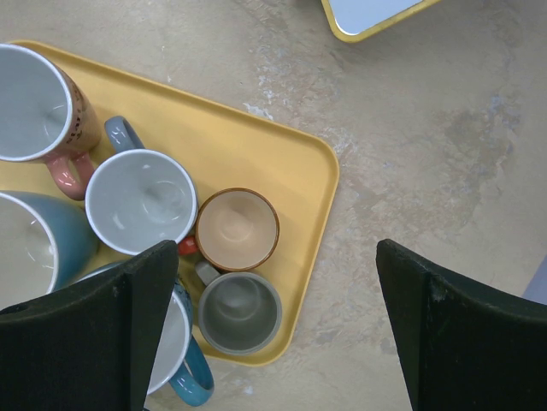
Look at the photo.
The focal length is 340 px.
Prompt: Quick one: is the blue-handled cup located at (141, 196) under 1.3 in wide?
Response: no

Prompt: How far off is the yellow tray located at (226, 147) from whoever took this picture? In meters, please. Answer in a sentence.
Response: The z-distance from the camera to the yellow tray located at (226, 147) is 0.31 m.

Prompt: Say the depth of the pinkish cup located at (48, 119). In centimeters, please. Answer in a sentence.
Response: The pinkish cup located at (48, 119) is at a depth of 27 cm.

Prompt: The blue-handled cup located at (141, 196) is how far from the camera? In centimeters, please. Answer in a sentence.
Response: The blue-handled cup located at (141, 196) lies at roughly 25 cm from the camera.

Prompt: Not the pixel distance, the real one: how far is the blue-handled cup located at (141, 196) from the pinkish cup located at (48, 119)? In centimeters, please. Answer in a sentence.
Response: The 3D distance between the blue-handled cup located at (141, 196) and the pinkish cup located at (48, 119) comes to 11 cm.

